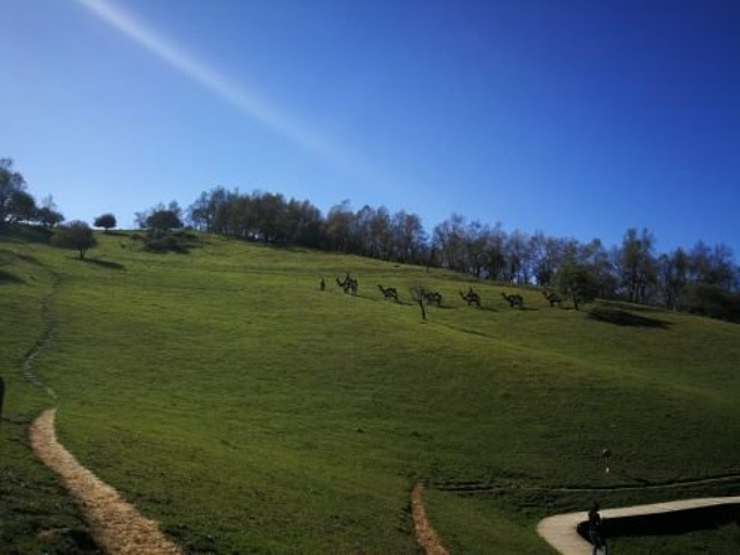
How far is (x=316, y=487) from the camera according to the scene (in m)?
27.8

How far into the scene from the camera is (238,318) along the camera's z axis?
73.5 m

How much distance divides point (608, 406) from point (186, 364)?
32.9 metres

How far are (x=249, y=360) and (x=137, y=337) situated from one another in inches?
416

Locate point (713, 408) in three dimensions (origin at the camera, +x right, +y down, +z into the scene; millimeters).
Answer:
(27201, 10377, 53562)

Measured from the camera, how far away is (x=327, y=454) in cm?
3628

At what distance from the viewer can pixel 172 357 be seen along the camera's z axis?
54312 mm

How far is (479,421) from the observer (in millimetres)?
47344

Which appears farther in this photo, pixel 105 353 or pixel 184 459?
pixel 105 353

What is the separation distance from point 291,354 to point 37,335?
2045 centimetres

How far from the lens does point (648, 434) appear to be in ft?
156

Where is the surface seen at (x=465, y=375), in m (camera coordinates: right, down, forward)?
(8.01, 8.20, 56.88)

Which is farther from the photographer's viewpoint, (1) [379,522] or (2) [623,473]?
(2) [623,473]

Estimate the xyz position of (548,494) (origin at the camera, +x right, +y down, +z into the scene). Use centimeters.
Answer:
(977, 1186, 3706)

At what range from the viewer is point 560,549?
2906cm

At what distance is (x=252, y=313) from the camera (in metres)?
77.3

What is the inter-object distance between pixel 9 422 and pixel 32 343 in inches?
1018

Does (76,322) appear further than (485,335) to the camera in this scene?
No

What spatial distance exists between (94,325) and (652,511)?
155 ft

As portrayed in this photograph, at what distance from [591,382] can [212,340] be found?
110ft

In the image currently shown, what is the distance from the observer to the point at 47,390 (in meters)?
38.1

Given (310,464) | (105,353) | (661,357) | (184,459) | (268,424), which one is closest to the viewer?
(184,459)

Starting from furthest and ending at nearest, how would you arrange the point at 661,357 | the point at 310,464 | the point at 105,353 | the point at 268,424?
the point at 661,357
the point at 105,353
the point at 268,424
the point at 310,464
